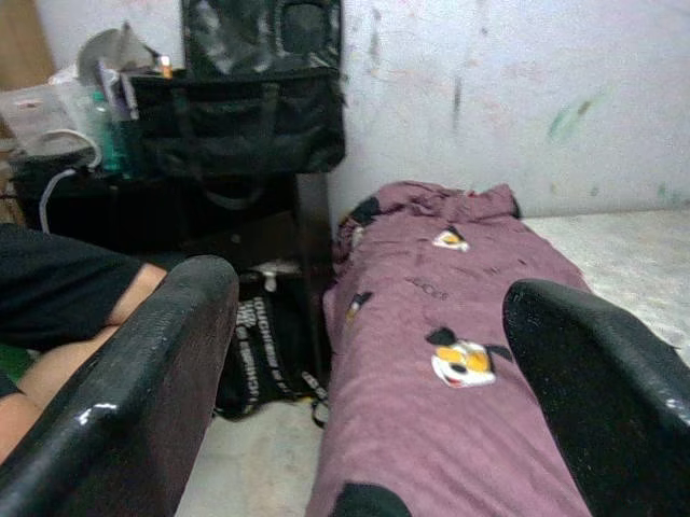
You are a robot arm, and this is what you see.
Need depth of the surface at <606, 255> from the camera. 0.978 meters
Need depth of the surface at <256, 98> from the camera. 0.881 meters
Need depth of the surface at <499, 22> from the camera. 1.144 meters
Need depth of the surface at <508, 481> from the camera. 0.430 meters
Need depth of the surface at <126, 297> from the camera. 0.739 meters
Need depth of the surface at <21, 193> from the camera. 1.008 meters
